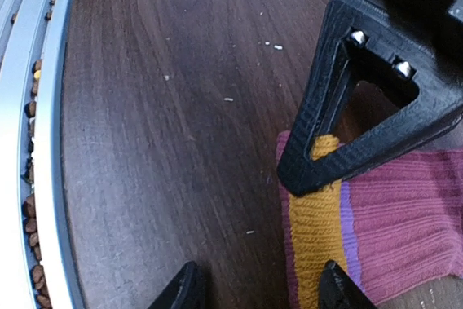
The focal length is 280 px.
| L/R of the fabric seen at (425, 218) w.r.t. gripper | right |
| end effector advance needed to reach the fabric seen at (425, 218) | 0.03 meters |
